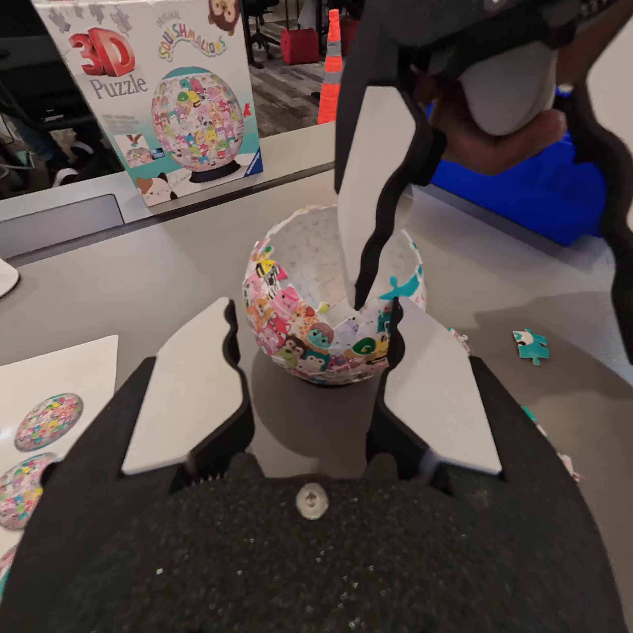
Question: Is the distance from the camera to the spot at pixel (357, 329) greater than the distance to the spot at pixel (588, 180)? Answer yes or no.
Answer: no

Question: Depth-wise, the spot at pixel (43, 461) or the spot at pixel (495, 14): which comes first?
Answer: spot at pixel (495, 14)

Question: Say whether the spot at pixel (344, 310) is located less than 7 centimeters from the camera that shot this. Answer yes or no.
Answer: no

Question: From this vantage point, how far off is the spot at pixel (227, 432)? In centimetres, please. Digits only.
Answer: 7

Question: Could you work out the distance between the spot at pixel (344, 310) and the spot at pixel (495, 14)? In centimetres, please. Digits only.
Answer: 11

